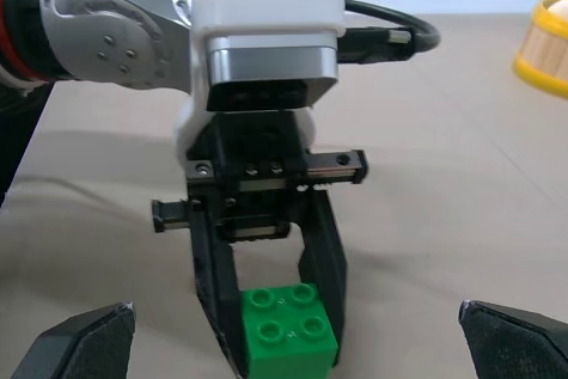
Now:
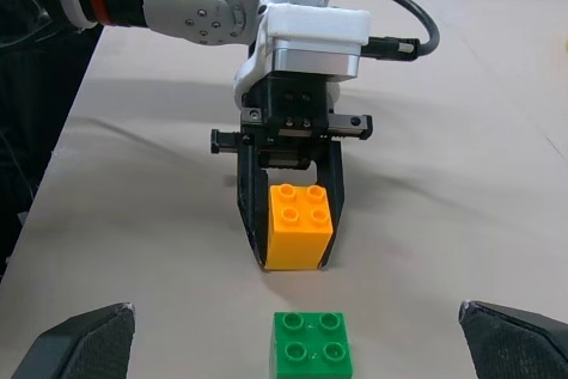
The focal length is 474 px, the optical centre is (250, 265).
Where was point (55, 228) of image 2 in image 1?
[5, 275]
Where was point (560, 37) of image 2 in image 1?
[507, 61]
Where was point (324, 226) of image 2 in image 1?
moved
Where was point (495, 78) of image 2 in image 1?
[448, 101]
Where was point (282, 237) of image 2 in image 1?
moved
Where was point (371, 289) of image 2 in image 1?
hidden
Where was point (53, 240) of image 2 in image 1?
[2, 288]
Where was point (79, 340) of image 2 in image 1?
on the gripper
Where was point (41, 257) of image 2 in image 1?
out of view
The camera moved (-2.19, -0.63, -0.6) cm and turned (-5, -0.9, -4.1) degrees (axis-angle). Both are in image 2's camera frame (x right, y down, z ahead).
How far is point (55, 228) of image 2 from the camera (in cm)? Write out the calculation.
Match in image 1: (5, 275)
Lens distortion: small
Without the rotation = (5, 275) rotated by (5, 0.9, 4.1) degrees = (15, 216)
Shift in x = 15 - 55 = -40 px
Pixels from centre = 15 - 250 = -235 px
Depth = (focal length * move right - pixels from centre * move ahead) / shift = (474 * (-2.19) - (-235) * (-0.6)) / (-40) = (-1038.06 - 141) / (-40) = -1179.06 / (-40) = 29.5 cm
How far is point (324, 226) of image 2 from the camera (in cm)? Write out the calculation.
Match in image 1: it moved, so can't triangulate
Depth: about 24.1 cm
